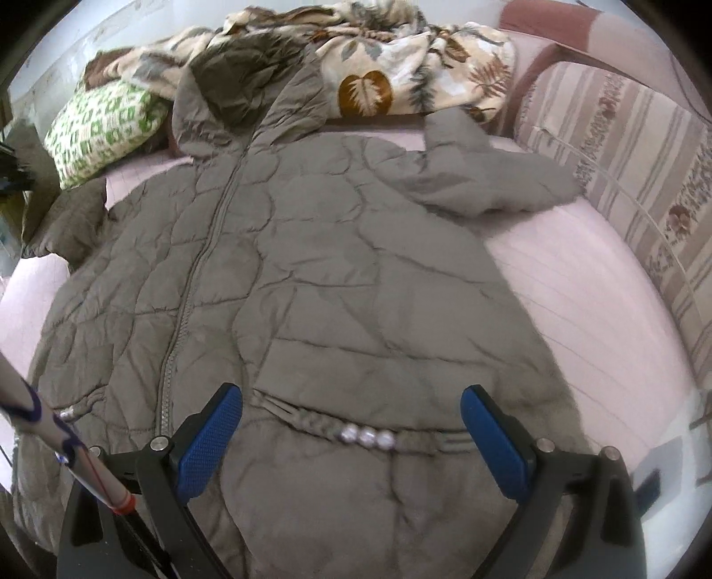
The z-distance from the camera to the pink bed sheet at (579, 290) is 0.238 m.
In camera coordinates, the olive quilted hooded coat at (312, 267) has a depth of 0.208 m.
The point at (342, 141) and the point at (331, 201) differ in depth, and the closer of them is the point at (331, 201).
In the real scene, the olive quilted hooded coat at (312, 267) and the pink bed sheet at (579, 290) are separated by 0.298 m, point to point.
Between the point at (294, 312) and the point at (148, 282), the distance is 0.156 m.
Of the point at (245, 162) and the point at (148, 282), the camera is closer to the point at (148, 282).
